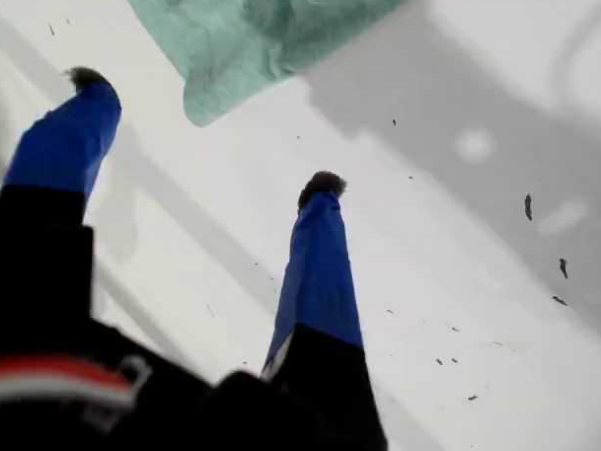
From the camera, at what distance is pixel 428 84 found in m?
0.20

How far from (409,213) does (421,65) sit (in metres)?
0.07

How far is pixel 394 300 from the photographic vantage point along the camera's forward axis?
0.27 meters

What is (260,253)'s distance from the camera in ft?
1.01

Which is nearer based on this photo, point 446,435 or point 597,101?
point 597,101

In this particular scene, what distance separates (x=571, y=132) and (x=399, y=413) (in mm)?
206

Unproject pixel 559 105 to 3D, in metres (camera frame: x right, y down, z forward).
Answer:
(0.098, -0.046, 0.185)

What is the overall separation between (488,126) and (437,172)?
30 mm

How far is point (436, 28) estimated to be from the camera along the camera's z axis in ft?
0.62

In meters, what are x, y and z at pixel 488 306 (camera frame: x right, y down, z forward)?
(0.094, 0.041, 0.244)

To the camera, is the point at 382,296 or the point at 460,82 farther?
the point at 382,296

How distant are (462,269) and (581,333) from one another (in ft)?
0.19

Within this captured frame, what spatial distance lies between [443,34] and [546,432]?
0.22 metres

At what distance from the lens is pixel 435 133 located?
0.21m

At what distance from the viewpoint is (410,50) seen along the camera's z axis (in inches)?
7.84

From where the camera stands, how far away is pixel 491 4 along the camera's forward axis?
0.18 metres

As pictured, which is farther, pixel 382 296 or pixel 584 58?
pixel 382 296

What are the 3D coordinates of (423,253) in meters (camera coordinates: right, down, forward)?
(0.063, 0.014, 0.246)

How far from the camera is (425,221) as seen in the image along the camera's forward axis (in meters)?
0.24

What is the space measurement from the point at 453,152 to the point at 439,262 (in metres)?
0.06

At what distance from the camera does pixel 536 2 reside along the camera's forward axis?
17.1cm
